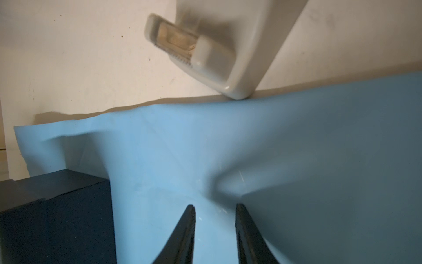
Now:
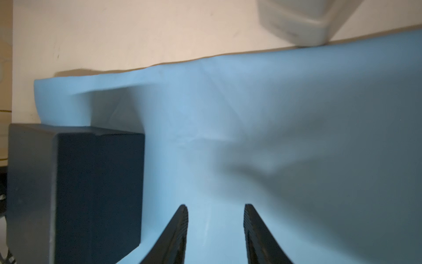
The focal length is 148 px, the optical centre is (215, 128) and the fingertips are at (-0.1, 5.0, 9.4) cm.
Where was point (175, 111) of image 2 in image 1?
[130, 159]
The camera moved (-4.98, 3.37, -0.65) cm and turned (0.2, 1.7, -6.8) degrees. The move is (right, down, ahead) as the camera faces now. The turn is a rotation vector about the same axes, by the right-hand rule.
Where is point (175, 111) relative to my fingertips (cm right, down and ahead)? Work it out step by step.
Same point in image 1: (130, 159)
Lens distortion: small
With the camera's turn undone = (130, 159) rotated by (-0.2, -1.7, 6.8) degrees = (121, 149)
Parallax in x = 121 - 175 = -54 px
Pixels from centre = 121 - 215 = -94 px
Depth = (focal length * move right - pixels from centre * move ahead) / parallax = (148 * (-4.98) - (-94) * (-0.65)) / (-54) = (-737.04 - 61.1) / (-54) = -798.14 / (-54) = 14.8 cm
Right of the camera = (x - centre x) * depth / focal length = (175 - 215) * 14.8 / 148 = -4.0 cm
Down from the camera = (y - centre y) * depth / focal length = (111 - 128) * 14.8 / 148 = -1.7 cm
Offset = (right, down, depth) - fingertips = (-4.0, -1.7, 14.8) - (-0.1, 5.0, 9.4) = (-3.9, -6.7, 5.4) cm
Between the fingers? no
